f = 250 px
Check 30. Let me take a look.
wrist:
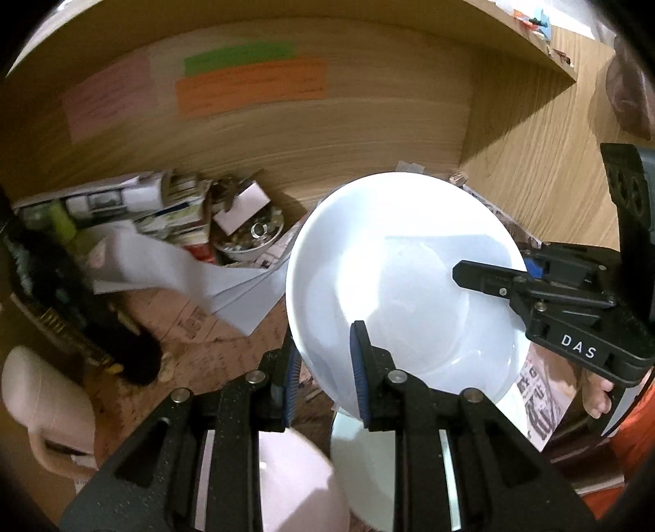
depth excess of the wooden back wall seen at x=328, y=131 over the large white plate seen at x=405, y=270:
205 mm
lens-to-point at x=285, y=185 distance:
389 mm
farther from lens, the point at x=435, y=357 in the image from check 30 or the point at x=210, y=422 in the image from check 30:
the point at x=435, y=357 in the image from check 30
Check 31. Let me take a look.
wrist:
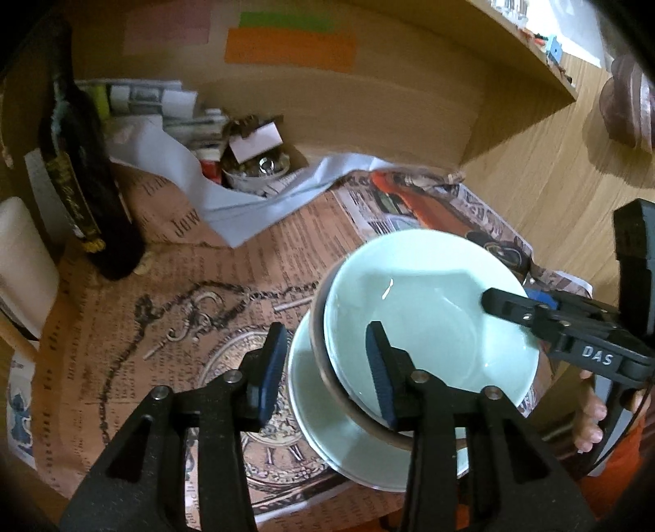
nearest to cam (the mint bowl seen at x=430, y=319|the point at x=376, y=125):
the mint bowl seen at x=430, y=319
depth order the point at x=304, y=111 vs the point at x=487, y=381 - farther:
the point at x=304, y=111
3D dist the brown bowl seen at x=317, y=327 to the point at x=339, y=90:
393 mm
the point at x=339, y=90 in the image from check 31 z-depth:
350 mm
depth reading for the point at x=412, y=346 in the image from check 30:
137 mm
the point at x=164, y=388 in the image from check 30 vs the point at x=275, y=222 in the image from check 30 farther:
the point at x=275, y=222 in the image from check 30
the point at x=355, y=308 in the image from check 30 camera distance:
141 mm
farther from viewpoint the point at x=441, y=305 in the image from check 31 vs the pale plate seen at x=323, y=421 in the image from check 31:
the point at x=441, y=305 in the image from check 31
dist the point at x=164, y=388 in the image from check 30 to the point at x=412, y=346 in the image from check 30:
256 mm
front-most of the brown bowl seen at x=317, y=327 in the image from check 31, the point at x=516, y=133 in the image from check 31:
the brown bowl seen at x=317, y=327 in the image from check 31
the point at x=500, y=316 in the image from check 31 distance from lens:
144 mm
